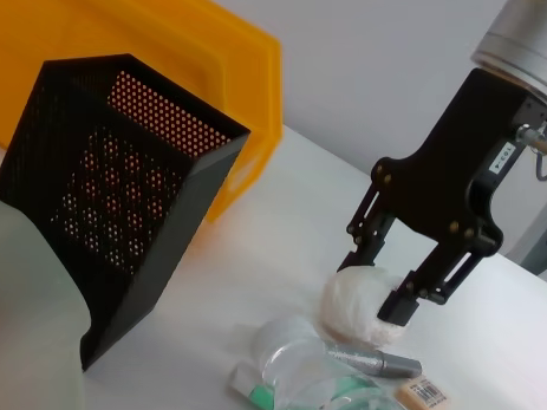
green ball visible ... No
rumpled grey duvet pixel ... Not found
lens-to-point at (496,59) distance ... 0.388 m
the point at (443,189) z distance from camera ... 0.397 m
